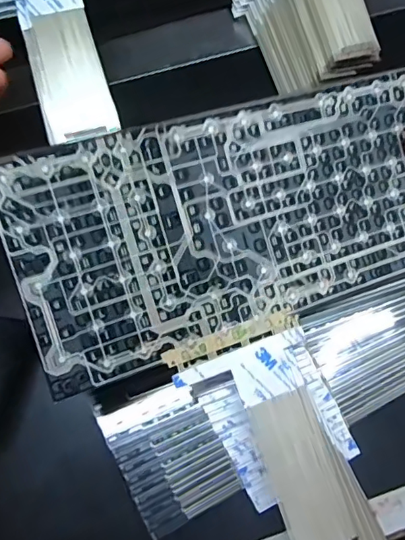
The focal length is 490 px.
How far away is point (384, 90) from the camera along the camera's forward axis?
10.80 inches

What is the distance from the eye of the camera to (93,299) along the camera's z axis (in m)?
0.260

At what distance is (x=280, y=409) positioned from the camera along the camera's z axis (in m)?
0.267

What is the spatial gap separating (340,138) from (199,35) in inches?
7.24

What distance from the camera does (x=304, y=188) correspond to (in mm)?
275

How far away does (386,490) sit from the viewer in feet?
0.925

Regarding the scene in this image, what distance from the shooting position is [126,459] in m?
0.291

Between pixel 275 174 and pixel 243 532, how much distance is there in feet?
0.655

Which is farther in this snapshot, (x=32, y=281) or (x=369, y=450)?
(x=369, y=450)

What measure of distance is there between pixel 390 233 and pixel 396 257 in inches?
0.60

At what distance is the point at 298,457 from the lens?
0.864 ft

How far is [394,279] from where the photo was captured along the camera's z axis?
28.6cm

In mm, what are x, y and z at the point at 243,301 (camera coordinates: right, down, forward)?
(24, 16, 271)

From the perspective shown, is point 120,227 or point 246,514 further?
point 246,514

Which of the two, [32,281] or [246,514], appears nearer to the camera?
[32,281]

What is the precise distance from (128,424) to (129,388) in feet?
0.064

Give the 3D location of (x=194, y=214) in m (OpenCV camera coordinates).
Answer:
(-0.003, -0.031, 0.265)

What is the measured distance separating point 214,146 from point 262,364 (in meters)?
0.121

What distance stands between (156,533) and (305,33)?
0.322 metres

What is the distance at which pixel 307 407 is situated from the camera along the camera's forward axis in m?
0.269

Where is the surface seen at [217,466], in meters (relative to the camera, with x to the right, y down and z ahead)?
(0.011, 0.110, 0.292)
